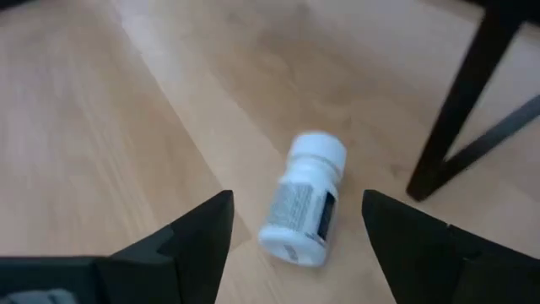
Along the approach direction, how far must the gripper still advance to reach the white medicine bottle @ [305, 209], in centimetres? 1.8 centimetres.
